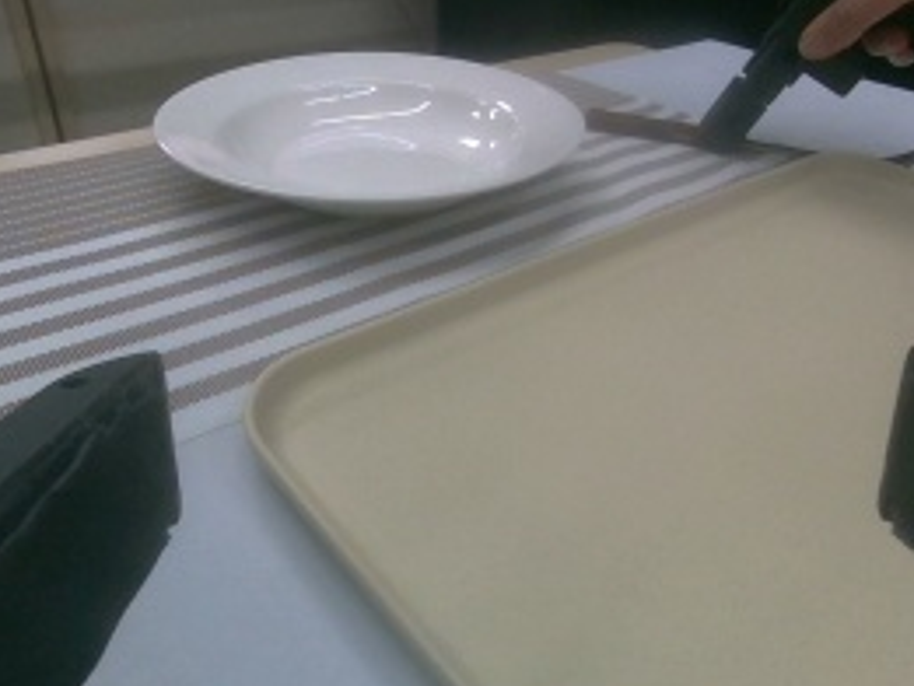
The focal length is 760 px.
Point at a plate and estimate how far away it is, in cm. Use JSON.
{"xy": [365, 124], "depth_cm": 43.9}
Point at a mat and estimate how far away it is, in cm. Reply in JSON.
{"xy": [61, 243], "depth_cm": 33.1}
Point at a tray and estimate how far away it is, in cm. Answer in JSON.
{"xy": [688, 386], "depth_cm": 25.7}
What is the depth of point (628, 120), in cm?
48.7
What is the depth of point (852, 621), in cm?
18.2
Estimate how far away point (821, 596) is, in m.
0.188
